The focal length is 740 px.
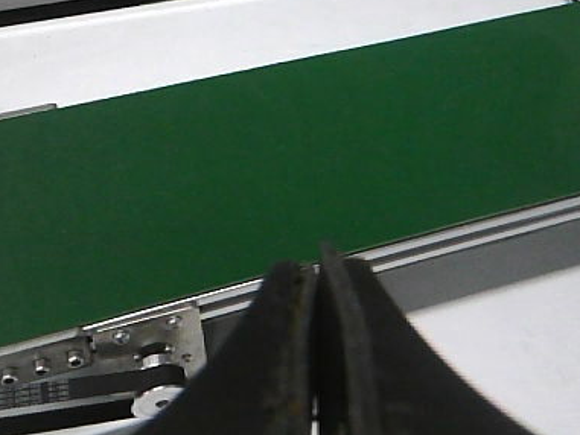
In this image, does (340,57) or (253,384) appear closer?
(253,384)

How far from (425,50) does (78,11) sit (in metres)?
0.306

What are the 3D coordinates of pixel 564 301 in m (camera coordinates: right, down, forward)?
(0.155, 0.047, 0.427)

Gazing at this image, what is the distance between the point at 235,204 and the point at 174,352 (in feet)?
0.256

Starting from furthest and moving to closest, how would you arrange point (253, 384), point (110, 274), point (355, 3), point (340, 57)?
point (355, 3) > point (340, 57) > point (110, 274) > point (253, 384)

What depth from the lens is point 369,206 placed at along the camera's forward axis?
0.386 metres

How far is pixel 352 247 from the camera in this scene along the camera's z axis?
371mm

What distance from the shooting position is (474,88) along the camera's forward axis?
43.7 cm

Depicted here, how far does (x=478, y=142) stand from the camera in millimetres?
411

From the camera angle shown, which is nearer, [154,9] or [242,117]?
[242,117]

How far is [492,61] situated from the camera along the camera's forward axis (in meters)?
0.451

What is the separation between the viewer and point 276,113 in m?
0.430

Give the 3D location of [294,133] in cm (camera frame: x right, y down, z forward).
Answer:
(0.3, -4.8, 42.0)

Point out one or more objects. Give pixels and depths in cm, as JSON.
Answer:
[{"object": "belt", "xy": [283, 157], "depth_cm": 40.8}, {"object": "roller end bracket", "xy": [55, 377], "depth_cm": 34.9}]

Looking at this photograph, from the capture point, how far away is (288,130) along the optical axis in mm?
421

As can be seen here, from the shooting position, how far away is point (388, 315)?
0.098m

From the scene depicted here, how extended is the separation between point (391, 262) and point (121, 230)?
137mm

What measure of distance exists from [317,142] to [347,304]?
12.52 inches
